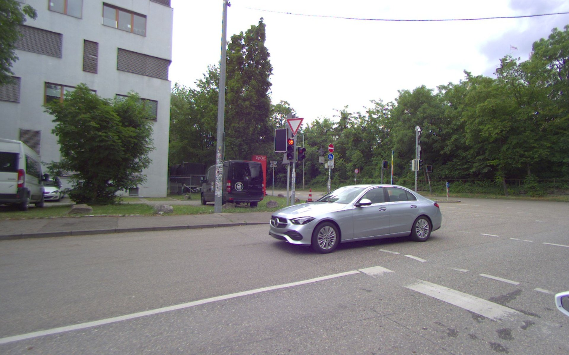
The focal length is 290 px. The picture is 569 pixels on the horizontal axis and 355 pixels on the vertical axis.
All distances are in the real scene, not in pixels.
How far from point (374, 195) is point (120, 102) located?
12508mm

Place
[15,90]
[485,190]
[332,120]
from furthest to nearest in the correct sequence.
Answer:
[332,120] → [485,190] → [15,90]

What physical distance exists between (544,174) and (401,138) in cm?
1383

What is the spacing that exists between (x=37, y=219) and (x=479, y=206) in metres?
20.4

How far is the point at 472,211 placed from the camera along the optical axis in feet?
46.4

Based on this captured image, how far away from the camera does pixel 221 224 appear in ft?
32.4

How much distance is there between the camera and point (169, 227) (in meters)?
8.95

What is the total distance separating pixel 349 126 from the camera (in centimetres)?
4742

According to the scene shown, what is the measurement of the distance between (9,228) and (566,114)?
36.3 m

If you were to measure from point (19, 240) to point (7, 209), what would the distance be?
4.96m

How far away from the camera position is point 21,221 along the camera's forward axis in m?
8.40

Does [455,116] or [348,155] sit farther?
[348,155]

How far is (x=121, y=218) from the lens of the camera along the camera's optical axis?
966 cm

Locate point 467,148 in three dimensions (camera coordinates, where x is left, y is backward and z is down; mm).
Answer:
(-18356, -29656, -3074)

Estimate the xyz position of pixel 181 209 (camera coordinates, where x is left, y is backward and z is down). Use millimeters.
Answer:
(4290, -11924, 1193)

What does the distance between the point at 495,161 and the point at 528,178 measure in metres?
4.66

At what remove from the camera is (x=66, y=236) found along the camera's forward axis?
7.38 meters

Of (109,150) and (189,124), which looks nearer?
(109,150)

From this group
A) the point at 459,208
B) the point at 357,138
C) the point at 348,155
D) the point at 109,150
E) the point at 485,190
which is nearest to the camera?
the point at 109,150

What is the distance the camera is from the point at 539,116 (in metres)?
27.0

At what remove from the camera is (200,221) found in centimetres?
972

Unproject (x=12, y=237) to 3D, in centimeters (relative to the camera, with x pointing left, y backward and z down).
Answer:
(668, -711, 136)

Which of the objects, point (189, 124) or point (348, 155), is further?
point (348, 155)
